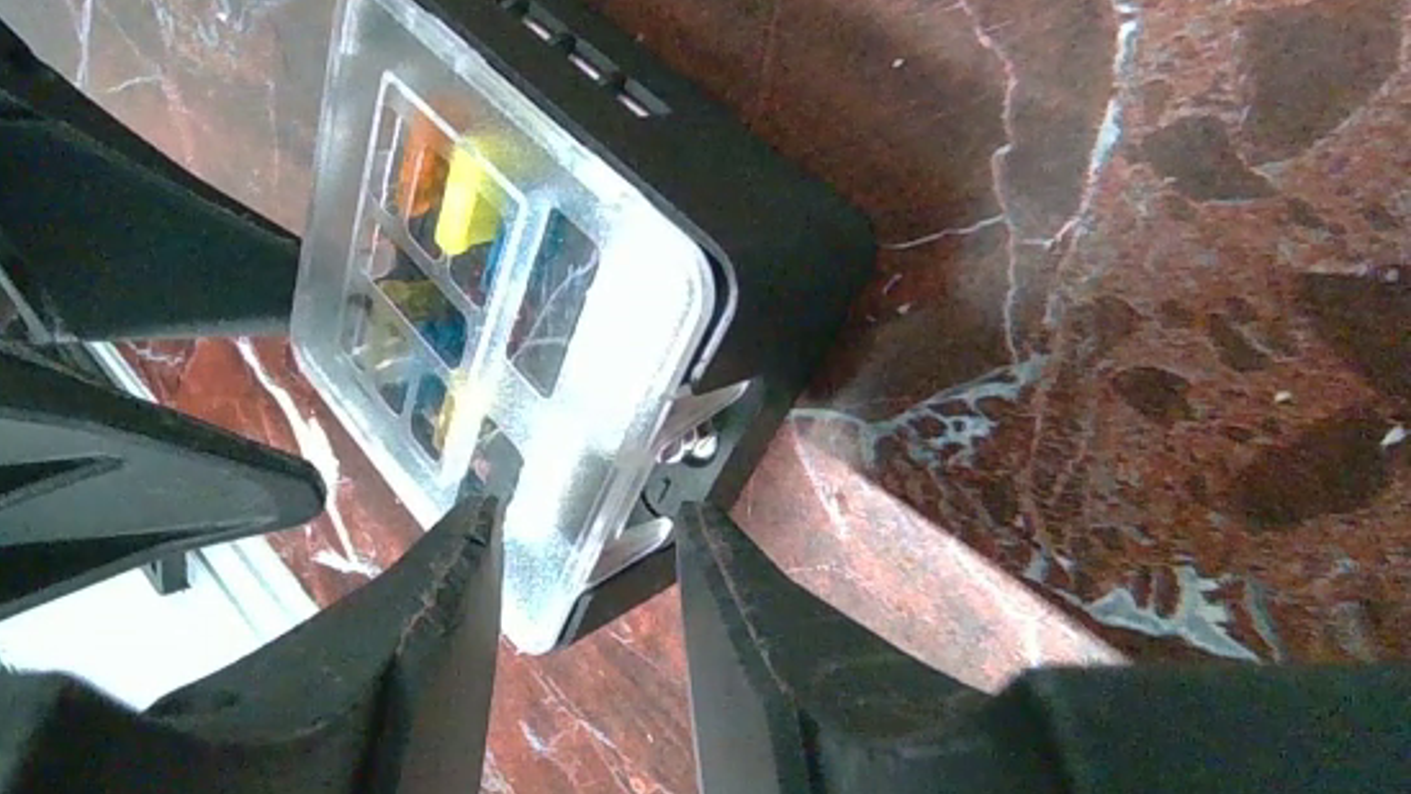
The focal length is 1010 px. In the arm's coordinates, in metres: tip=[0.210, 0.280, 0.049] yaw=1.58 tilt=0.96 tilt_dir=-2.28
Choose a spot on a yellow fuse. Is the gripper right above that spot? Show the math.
Yellow fuse: at (471, 219)
Spot straight below the gripper: (567, 514)
Error right in the picture ≈ -0.023 m
Error up in the picture ≈ 0.041 m
Picture right, in the arm's axes = (cos(yaw), sin(yaw)) = (cos(1.58), sin(1.58)) = (-0.009, 1.000)
Picture up, in the arm's axes = (-sin(yaw), cos(yaw)) = (-1.000, -0.009)
Move = error right × picture right + error up × picture up = -0.023 × (-0.009, 1.000) + 0.041 × (-1.000, -0.009) = (-0.041, -0.023) m
New position = tip + move = (0.210, 0.280) + (-0.041, -0.023) = (0.169, 0.257) m
Distance to move = √((-0.041)² + (-0.023)²) = 0.047 m
Lined up (within 0.02 m)? 0.047 ≥ 0.02, so no
